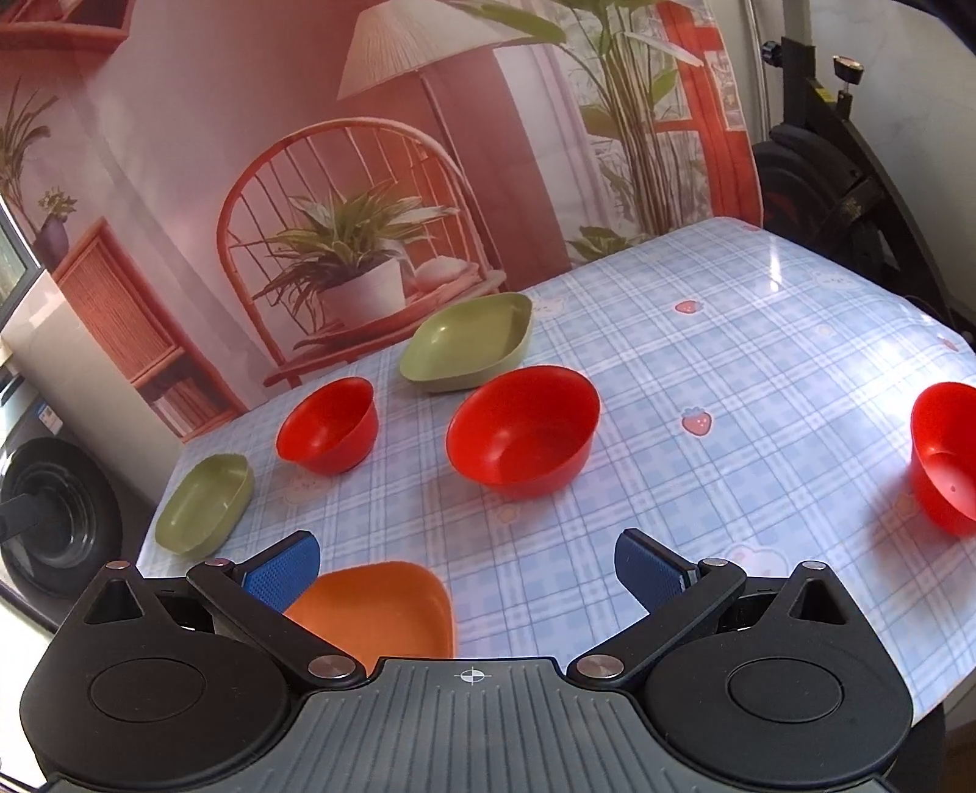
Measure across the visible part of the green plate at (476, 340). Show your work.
Real span ≈ 14.9 cm
Edge pixels: (400, 363), (530, 328)
Apparent span = √((530 − 400)² + (363 − 328)²) = 135 px
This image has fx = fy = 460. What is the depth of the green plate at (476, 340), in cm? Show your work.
Distance = focal length × real span / apparent span = 460 × 14.9 / 135 = 50.8 cm
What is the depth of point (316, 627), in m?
0.31
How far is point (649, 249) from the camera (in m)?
0.54
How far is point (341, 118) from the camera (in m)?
0.53
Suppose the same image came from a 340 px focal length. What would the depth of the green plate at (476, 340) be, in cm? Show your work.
Distance = focal length × real span / apparent span = 340 × 14.9 / 135 = 37.5 cm
